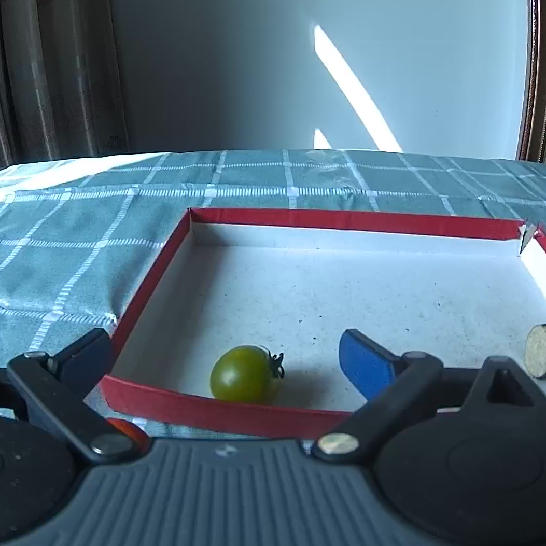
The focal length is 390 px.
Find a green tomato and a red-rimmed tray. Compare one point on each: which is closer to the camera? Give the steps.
Green tomato: pixel (243, 374), depth ≈ 17.7 cm
Red-rimmed tray: pixel (403, 218), depth ≈ 29.9 cm
Depths: 17.7 < 29.9
Closer: green tomato
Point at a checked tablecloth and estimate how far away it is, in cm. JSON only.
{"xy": [30, 243], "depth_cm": 35.5}
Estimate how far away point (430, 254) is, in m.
0.298
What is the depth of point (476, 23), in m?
0.726
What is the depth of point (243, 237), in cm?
32.7
